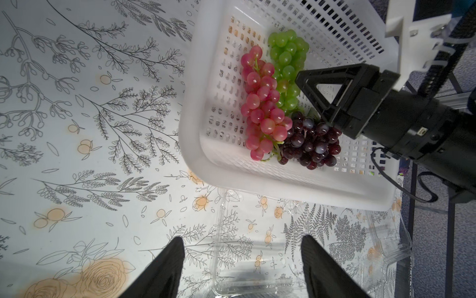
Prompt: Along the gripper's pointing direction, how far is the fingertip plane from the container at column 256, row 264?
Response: About 0.097 meters.

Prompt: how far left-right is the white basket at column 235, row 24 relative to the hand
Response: Left by 0.007 meters.

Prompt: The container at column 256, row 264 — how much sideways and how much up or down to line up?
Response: Right by 0.026 meters / down by 0.186 meters.

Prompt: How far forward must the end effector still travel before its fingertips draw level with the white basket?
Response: About 0.231 meters.

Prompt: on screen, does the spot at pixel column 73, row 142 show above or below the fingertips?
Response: Above.

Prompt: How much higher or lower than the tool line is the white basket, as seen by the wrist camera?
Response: Up by 0.129 meters.

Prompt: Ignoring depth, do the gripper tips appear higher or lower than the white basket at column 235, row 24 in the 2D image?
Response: Lower.

